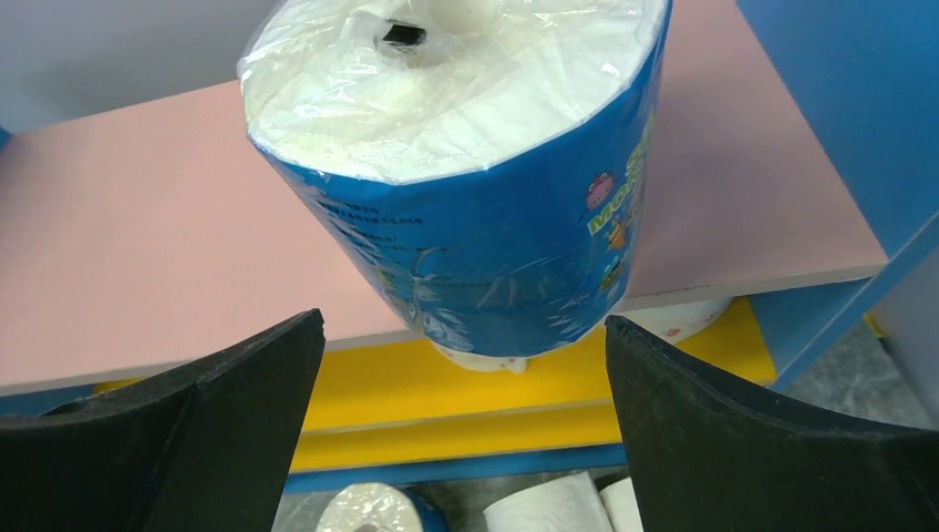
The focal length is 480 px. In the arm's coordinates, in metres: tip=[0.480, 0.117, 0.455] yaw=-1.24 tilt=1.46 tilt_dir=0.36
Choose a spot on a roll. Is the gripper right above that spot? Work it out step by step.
Roll: pixel (558, 507)
Spot straight below the gripper: (569, 490)
Error right in the picture ≈ -0.011 m
Error up in the picture ≈ -0.013 m
Picture right, in the arm's axes = (cos(yaw), sin(yaw)) = (cos(-1.24), sin(-1.24)) = (0.325, -0.946)
Picture up, in the arm's axes = (-sin(yaw), cos(yaw)) = (0.946, 0.325)
Move = error right × picture right + error up × picture up = -0.011 × (0.325, -0.946) + (-0.013) × (0.946, 0.325) = (-0.016, 0.006) m
Target = tip + move = (0.480, 0.117) + (-0.016, 0.006) = (0.464, 0.123) m
Distance to move = √((-0.016)² + 0.006²) = 0.017 m
Lined up (within 0.02 m)? 0.017 < 0.02, so yes
